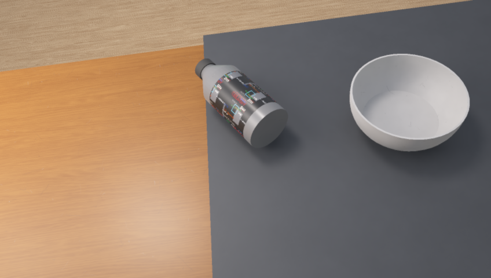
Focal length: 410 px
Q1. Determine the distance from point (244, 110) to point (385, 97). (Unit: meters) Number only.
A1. 0.21

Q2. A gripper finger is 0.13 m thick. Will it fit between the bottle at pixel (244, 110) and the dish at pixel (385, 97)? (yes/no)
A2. no

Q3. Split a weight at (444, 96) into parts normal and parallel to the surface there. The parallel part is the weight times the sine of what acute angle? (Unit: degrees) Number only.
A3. 62

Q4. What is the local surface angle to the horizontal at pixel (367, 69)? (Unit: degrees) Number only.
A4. 86

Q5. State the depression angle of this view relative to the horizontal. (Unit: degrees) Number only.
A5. 54

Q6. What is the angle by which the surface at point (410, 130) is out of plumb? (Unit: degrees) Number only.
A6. 90

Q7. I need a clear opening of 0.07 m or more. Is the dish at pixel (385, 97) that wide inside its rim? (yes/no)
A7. yes

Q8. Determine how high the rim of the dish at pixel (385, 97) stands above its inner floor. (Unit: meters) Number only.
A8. 0.05

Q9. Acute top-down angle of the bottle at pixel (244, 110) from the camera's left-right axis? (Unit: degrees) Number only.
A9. 52

